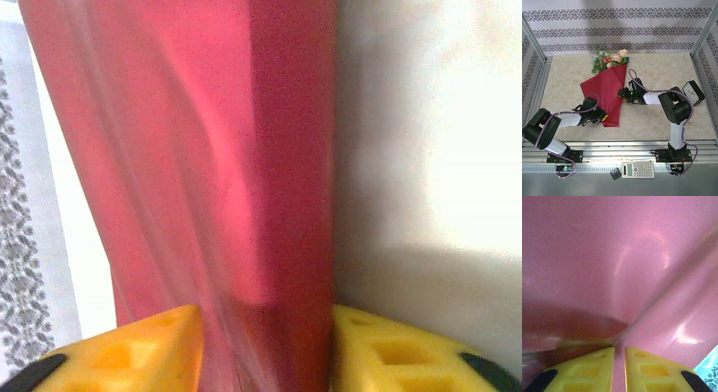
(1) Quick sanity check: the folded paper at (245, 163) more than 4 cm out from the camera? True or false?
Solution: true
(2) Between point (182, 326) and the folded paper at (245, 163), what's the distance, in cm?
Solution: 4.2 cm
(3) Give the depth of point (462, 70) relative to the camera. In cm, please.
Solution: 6.3 cm
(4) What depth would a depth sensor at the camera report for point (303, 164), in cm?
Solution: 7.2 cm
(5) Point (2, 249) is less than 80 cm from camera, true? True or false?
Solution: true
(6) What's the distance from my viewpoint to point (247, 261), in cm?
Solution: 7.6 cm
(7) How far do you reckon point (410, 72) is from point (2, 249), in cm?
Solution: 68.2 cm
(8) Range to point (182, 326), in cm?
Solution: 7.7 cm
